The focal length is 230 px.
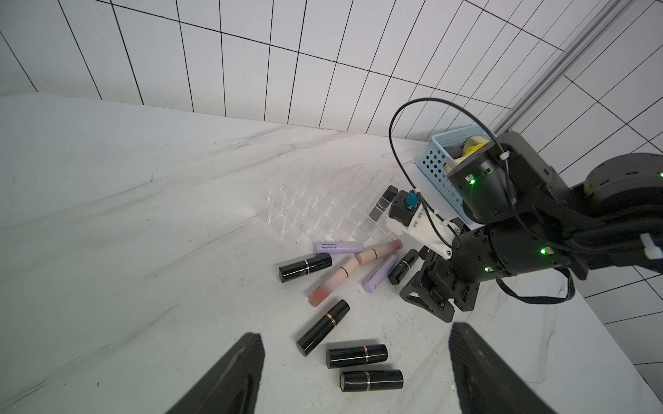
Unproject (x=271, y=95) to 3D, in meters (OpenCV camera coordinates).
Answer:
(-0.146, -0.218, 0.478)

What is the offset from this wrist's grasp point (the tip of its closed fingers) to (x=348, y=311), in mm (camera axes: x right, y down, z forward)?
(7, 83, 226)

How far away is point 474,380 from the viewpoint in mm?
75

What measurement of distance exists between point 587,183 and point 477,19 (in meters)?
0.450

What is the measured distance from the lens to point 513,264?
0.696 feet

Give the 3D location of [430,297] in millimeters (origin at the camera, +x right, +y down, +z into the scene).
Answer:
(98, 95, 264)

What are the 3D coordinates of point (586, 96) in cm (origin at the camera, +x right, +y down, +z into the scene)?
(60.4, -26.3, 57.8)

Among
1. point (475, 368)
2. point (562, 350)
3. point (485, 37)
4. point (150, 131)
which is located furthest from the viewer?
point (485, 37)

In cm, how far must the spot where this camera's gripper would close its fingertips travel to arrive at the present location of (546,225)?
18.6

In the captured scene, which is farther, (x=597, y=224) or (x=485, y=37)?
(x=485, y=37)

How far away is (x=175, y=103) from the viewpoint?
1.435 ft

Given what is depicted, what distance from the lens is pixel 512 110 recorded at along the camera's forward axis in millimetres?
718

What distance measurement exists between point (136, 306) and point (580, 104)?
3.139ft

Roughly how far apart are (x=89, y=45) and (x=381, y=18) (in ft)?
1.536

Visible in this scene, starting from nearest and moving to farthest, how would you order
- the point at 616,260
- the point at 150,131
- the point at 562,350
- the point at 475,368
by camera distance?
the point at 475,368 < the point at 616,260 < the point at 150,131 < the point at 562,350

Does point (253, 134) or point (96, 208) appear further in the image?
point (253, 134)

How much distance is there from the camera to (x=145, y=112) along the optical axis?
396 mm

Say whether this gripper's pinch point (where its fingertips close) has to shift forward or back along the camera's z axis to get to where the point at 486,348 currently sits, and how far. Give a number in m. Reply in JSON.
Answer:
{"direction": "back", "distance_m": 0.018}

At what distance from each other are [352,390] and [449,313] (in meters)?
0.141

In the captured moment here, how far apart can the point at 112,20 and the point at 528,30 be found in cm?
78.4

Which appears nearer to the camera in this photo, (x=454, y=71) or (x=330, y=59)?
(x=330, y=59)

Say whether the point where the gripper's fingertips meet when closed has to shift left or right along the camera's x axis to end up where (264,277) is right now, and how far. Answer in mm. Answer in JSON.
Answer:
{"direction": "left", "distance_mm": 108}

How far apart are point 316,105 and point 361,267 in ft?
1.153

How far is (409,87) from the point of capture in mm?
557

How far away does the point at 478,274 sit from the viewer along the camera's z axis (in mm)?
244

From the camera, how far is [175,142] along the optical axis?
0.385 meters

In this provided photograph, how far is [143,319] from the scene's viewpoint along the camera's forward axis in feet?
0.822
